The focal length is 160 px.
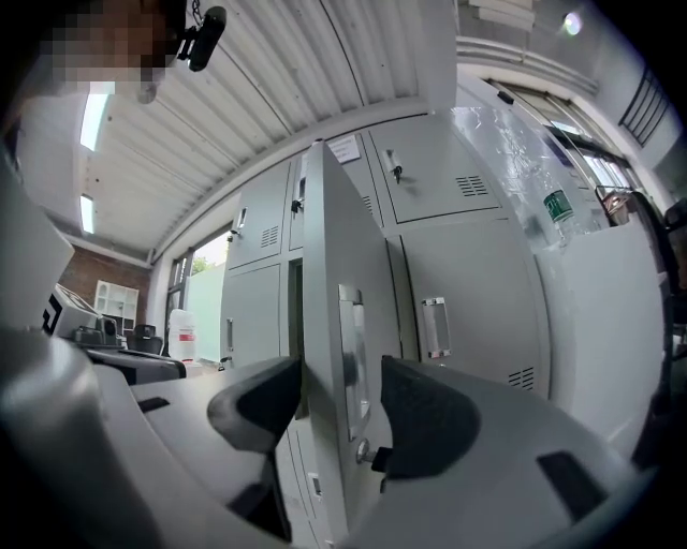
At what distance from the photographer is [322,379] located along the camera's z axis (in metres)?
0.083

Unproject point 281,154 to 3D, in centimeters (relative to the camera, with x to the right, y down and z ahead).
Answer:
(-57.1, -112.9, 125.2)

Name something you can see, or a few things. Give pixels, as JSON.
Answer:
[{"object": "handle", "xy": [349, 344]}]

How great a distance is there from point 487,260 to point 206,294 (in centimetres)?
254.7

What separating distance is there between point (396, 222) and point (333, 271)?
29.8 cm

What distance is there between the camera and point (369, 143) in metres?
0.438

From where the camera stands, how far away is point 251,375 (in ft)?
0.201

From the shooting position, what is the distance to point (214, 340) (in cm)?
150.4

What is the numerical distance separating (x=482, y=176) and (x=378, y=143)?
32.2cm

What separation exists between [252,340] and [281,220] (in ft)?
1.217

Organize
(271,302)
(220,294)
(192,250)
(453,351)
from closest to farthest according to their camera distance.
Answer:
(453,351)
(271,302)
(220,294)
(192,250)

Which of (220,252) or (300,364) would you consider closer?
(300,364)

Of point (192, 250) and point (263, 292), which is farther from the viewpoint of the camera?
point (192, 250)

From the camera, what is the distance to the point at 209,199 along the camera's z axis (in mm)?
1533

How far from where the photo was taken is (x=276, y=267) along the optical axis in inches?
17.17

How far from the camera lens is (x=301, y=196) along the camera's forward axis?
1.555 ft

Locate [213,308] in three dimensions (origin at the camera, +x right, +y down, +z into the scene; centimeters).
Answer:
(-155.3, 38.7, 161.7)

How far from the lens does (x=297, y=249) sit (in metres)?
0.425
